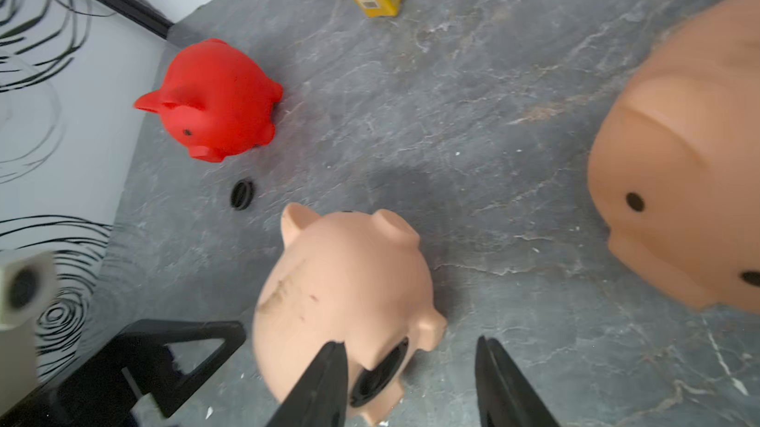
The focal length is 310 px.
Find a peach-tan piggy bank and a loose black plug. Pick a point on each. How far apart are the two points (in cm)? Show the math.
Peach-tan piggy bank: at (734, 170), depth: about 8.9 cm
Loose black plug: at (241, 192), depth: about 36.7 cm
Gap across the image: about 29.2 cm
Depth gap = 36.7 - 8.9 = 27.8 cm
Distance = sqrt(gap across the image^2 + depth gap^2) = sqrt(29.2^2 + 27.8^2) = 40.3 cm
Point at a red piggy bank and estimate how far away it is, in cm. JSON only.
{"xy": [215, 99], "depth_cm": 30.5}
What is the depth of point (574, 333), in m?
0.181
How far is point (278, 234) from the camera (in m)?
0.326
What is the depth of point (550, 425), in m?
0.062
